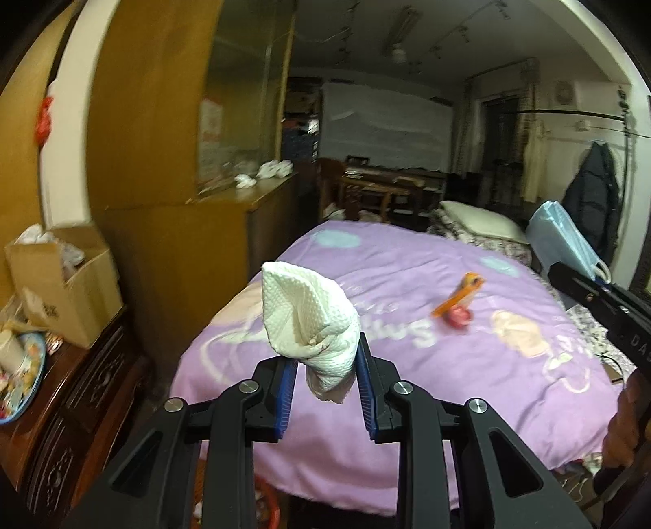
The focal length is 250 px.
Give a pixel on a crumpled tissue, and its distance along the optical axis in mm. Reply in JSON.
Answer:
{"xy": [313, 322], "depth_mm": 90}

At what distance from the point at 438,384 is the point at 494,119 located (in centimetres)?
333.2

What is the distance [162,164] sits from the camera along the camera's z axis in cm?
43.8

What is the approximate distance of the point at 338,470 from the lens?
0.781 ft

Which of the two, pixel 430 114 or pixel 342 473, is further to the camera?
pixel 430 114

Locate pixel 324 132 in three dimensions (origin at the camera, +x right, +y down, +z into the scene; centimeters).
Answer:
(-3.0, -199.3, 306.0)

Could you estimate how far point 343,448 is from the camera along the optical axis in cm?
24.4

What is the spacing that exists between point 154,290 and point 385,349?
62.2cm

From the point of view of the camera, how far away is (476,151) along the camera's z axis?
101.23 inches

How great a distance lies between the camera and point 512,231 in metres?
1.435

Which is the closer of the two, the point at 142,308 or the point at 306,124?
the point at 142,308

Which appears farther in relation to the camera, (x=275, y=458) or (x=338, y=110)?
(x=338, y=110)

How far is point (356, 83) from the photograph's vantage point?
2750 millimetres

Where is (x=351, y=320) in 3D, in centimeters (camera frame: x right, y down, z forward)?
(1.0, 1.8, 9.9)

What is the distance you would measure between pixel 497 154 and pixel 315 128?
2418mm

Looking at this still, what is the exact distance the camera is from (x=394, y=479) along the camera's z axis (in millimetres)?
215

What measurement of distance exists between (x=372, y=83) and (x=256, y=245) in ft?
11.599

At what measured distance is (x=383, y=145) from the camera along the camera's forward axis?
10.123ft
